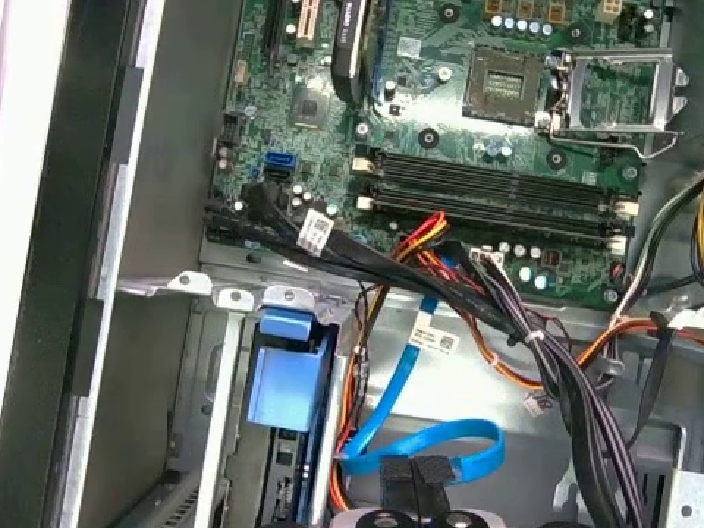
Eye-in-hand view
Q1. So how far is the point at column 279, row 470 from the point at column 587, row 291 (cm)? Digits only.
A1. 21.5

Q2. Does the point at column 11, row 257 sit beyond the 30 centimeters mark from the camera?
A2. yep

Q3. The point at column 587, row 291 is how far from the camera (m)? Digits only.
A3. 0.334

